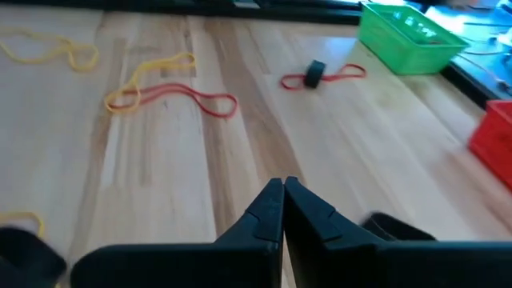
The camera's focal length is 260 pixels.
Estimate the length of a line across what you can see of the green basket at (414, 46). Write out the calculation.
Physical size: about 15.7 cm
Opposite edges: (363, 14), (444, 66)
Size in the image = sqrt((444 - 363)^2 + (66 - 14)^2) = 96 px
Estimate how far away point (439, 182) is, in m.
0.270
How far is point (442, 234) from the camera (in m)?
0.227
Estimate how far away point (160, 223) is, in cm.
19.5
